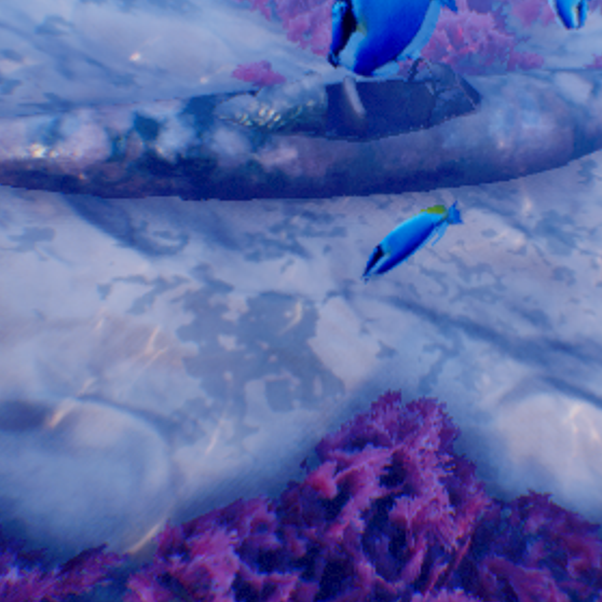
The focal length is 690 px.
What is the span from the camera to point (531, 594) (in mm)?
4552

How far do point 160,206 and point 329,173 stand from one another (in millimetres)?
1505

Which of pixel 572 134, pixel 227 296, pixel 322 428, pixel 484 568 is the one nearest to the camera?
pixel 484 568

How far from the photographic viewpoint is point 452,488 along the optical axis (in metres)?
4.88

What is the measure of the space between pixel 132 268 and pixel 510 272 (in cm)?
331

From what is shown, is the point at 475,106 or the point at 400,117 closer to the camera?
the point at 475,106

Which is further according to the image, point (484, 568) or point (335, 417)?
point (335, 417)

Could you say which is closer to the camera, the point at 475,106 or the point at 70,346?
the point at 70,346

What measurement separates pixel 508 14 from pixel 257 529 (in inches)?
299

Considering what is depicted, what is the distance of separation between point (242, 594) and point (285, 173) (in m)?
3.39

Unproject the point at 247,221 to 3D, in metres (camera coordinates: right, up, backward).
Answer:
(-0.44, 0.74, -6.17)

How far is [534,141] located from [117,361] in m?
4.50

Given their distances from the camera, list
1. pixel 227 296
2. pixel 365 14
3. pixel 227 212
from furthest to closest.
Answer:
pixel 227 212
pixel 227 296
pixel 365 14

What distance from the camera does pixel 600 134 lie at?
23.2 feet

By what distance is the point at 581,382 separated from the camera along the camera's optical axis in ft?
18.7

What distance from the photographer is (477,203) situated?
6.78 metres

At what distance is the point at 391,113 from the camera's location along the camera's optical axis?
7136mm

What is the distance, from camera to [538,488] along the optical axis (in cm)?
518

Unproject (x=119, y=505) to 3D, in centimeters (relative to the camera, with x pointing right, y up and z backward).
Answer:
(-105, -118, -470)

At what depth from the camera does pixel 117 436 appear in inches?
194

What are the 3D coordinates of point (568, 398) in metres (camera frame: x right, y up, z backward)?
(2.21, -0.77, -5.61)

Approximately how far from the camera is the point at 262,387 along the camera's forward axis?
528cm

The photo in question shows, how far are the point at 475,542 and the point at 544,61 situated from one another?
6.08m
